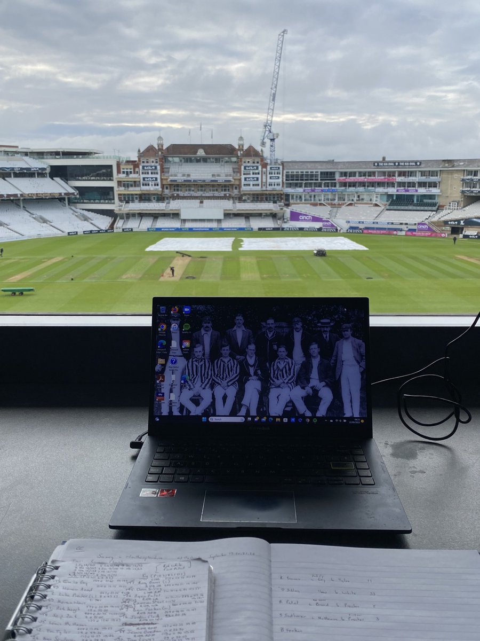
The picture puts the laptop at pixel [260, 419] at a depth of 1.020 m.
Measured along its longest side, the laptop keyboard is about 0.289 m.
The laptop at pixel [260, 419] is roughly 0.319 m across.
